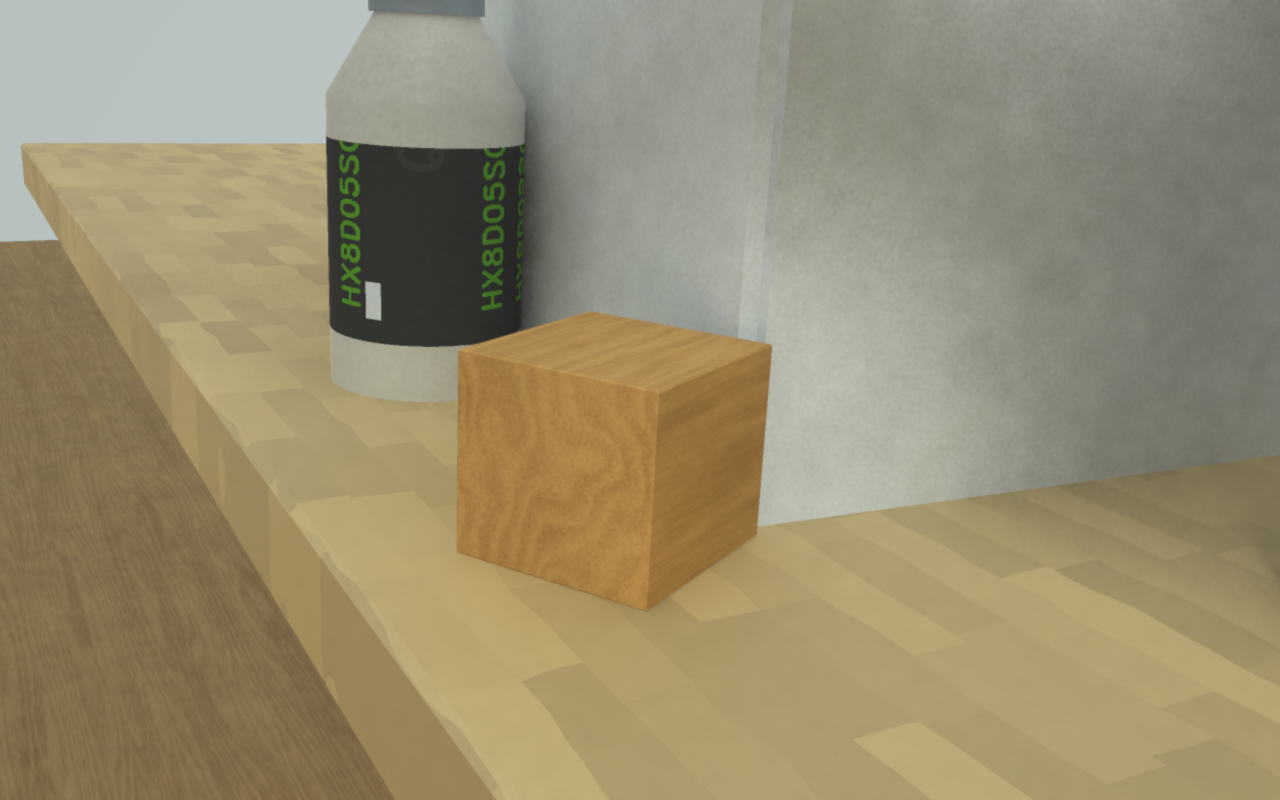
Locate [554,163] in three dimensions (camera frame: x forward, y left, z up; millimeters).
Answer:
(330, 22, 62)

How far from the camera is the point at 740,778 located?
0.171 metres

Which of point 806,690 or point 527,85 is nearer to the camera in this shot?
point 806,690

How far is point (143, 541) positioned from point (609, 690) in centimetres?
189.1

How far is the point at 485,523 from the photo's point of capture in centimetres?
23.4

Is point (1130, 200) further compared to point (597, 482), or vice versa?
point (1130, 200)

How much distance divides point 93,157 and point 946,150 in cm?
70.2

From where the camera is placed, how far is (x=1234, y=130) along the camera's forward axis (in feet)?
0.939

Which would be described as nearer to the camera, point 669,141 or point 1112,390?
point 669,141

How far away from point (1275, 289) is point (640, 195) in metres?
0.158

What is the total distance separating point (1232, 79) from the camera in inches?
11.09

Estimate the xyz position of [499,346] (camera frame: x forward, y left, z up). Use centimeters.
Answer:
(23.1, 2.6, 1.0)

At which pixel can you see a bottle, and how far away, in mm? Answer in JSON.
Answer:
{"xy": [422, 199], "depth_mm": 317}

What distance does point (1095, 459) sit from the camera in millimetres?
297

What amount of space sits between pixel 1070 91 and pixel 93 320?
3.321 m

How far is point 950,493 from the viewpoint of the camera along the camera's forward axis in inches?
11.02

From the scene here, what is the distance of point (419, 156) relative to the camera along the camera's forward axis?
0.314m

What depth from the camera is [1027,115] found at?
260 mm
